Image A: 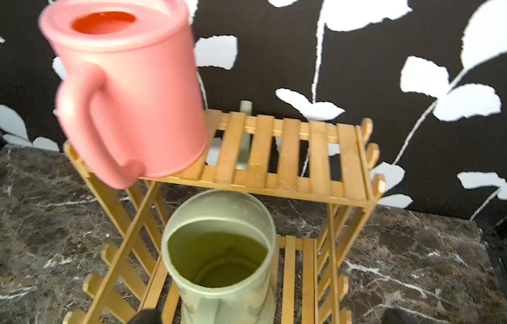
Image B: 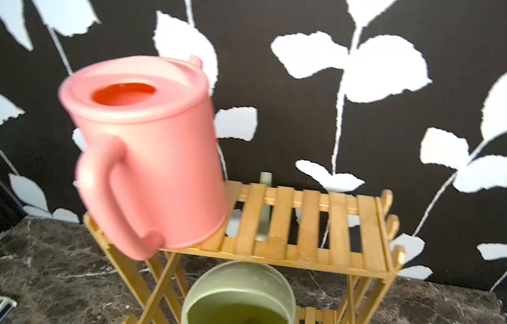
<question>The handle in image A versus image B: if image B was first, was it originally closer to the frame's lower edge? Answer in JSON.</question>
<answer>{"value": "yes"}</answer>
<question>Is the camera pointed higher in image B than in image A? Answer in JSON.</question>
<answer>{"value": "yes"}</answer>
